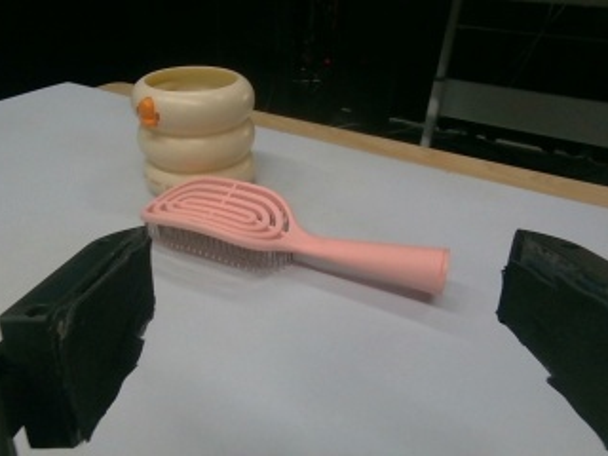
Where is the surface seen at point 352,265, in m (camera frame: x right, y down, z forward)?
(0.032, 0.025, 0.279)

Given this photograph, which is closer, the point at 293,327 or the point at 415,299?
the point at 293,327

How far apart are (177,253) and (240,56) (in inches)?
56.72

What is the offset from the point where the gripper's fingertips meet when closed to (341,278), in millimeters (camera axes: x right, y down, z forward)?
(22, 29, 180)

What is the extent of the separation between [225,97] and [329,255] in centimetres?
15.1

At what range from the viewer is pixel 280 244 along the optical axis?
27.9cm

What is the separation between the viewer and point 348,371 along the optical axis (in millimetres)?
230

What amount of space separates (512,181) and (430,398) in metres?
0.33

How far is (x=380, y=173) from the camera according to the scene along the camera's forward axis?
428mm

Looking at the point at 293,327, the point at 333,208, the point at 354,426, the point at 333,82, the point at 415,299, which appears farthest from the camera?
the point at 333,82

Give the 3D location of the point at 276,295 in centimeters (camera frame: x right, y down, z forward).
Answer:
(-1.9, 4.5, 27.6)

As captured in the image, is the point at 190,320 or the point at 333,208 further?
the point at 333,208

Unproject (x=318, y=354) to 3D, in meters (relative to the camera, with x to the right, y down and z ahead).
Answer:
(0.008, 0.073, 0.238)

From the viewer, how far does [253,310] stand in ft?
0.86

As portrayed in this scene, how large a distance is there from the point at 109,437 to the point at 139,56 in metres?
1.16

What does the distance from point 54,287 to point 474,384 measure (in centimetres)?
22.1

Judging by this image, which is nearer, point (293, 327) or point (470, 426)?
point (470, 426)

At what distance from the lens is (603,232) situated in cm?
35.3

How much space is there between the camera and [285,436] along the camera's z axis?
0.20 m

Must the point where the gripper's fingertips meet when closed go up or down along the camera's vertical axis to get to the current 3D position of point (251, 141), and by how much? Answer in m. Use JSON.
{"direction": "up", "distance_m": 0.084}

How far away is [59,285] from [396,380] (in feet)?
0.65

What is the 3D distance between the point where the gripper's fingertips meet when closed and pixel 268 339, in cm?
14.7

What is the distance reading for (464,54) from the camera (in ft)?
5.92

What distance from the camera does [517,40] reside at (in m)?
1.70

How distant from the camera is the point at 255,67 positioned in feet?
5.27

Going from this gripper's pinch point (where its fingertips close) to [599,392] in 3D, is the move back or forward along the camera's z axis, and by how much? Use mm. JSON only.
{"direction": "back", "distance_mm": 41}

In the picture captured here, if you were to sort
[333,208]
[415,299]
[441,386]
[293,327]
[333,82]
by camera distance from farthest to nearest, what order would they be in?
1. [333,82]
2. [333,208]
3. [415,299]
4. [293,327]
5. [441,386]
